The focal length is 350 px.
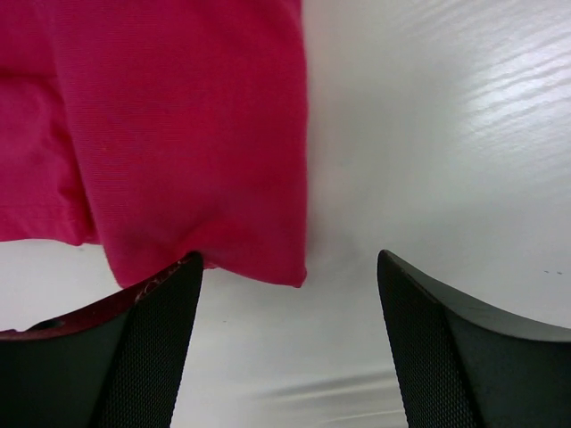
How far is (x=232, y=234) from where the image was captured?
0.459ft

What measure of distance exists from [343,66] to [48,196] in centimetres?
15.3

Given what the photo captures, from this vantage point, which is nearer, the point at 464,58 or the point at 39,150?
the point at 464,58

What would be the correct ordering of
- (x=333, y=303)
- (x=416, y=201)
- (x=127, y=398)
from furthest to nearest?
(x=333, y=303) > (x=416, y=201) > (x=127, y=398)

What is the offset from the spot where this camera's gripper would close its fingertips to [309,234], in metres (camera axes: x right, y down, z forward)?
(0.010, -0.010, 0.016)

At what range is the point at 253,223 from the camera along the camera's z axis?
13.8cm

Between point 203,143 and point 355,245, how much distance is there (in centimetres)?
8.2

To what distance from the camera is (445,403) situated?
0.271 ft

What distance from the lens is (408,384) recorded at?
10.9 cm

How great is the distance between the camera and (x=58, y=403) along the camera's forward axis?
6.1cm

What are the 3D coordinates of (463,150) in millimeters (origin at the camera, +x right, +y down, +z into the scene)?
(65, -25, 131)

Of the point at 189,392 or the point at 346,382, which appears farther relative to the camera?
the point at 189,392

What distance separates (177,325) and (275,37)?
0.100 metres

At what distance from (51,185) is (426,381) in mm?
179

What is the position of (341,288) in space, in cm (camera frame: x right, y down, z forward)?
(2.5, 3.7, 17.5)

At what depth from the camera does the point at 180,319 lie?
4.67 inches

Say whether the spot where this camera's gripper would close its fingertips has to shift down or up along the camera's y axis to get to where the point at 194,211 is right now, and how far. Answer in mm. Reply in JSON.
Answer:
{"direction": "up", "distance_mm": 20}

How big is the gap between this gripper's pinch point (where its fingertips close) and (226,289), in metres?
0.063

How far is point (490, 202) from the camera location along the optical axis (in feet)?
0.450

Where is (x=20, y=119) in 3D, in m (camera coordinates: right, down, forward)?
(-0.119, -0.042, 0.153)

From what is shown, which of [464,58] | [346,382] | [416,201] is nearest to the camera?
[464,58]

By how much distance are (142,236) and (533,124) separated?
15.0cm

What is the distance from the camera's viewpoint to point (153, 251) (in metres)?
0.142

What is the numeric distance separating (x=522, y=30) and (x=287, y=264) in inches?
4.52

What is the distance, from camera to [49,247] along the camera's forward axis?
8.65 inches

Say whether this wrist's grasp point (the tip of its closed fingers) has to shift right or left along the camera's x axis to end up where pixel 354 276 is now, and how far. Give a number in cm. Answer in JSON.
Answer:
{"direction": "right", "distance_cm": 3.3}

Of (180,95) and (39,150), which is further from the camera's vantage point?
(39,150)
